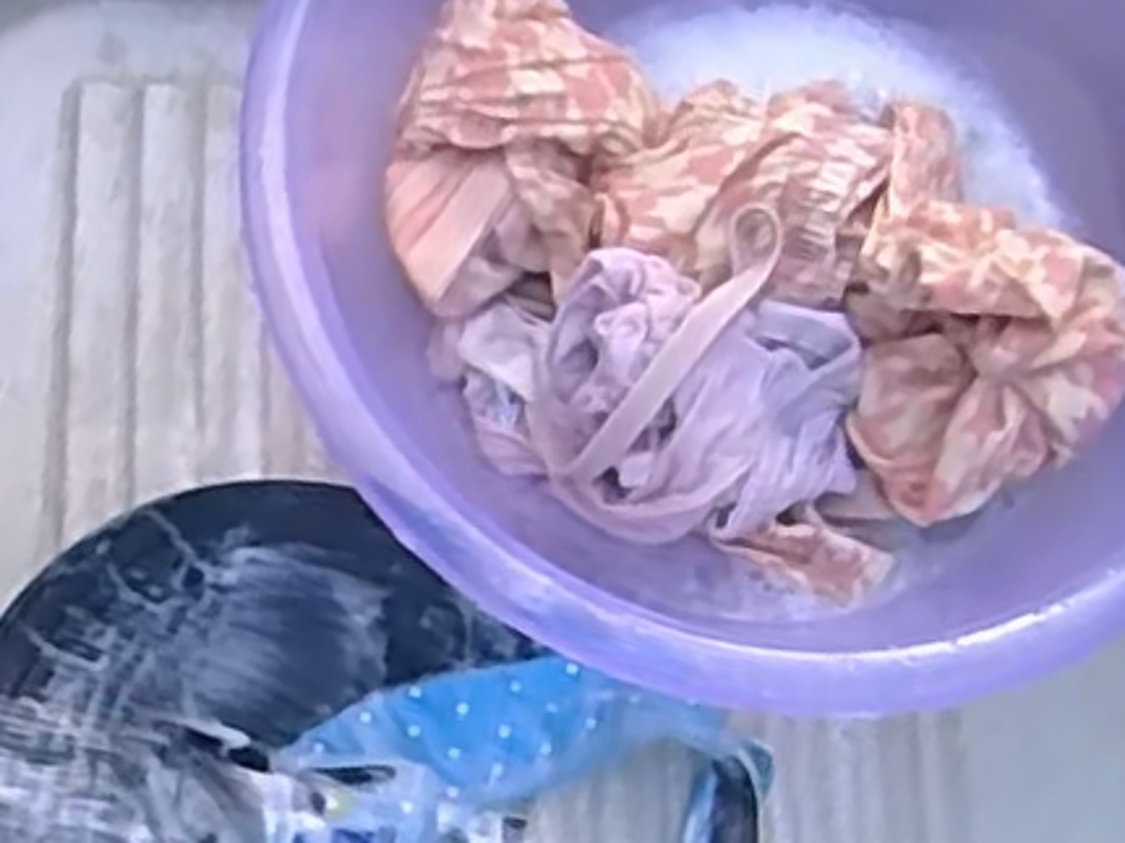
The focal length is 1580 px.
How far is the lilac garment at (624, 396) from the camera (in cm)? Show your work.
Opposite edges: (438, 356), (861, 356)
Actual size: about 13.7 cm
Apparent size = 861 - 438 = 423 px
Distance = focal length * actual size / apparent size = 1580 * 13.7 / 423 = 51.2 cm
